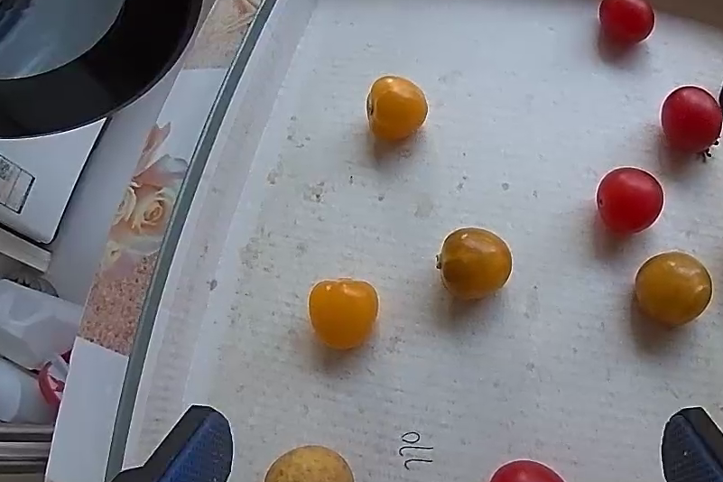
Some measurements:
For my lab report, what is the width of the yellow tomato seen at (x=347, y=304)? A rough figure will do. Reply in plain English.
Around 2 cm, I'd say.
